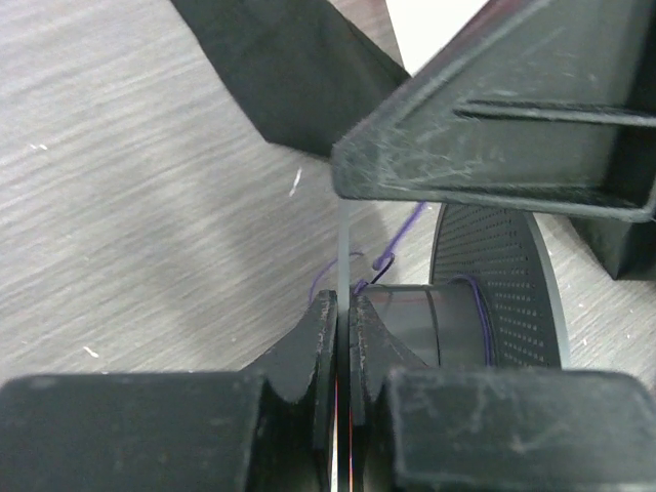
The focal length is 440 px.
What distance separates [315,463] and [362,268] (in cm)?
29.1

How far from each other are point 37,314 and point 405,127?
0.977 ft

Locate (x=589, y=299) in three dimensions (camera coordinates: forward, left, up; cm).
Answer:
(39.5, -24.1, -5.0)

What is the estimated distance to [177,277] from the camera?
0.323 meters

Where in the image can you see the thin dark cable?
(382,258)

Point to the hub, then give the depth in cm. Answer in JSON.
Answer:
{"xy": [421, 323], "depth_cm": 19.0}

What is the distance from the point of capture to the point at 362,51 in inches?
14.22

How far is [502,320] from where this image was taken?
16.7 centimetres

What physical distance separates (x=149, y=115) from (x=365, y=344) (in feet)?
0.980

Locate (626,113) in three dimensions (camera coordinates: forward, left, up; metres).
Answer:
(0.104, -0.073, 0.032)

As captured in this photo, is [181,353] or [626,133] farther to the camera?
[181,353]

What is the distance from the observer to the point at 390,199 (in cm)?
11.3

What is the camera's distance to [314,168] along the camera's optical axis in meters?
0.354

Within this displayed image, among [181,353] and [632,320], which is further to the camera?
[632,320]

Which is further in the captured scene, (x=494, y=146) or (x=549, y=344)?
(x=549, y=344)

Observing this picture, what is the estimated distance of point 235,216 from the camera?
336 mm

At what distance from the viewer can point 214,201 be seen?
1.097 ft

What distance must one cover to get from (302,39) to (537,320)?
29.3 centimetres

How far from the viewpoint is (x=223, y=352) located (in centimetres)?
32.4
